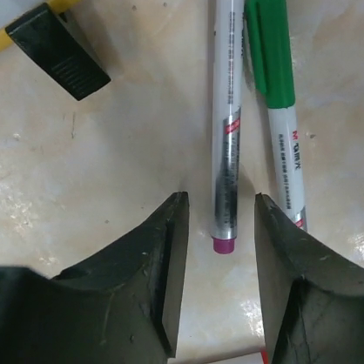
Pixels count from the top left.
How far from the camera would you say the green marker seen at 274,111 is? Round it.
14 cm

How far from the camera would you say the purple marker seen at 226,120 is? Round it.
14 cm

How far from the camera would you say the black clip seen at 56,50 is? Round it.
10 cm

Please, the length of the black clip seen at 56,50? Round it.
3 cm

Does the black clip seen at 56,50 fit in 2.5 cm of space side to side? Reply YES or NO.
YES

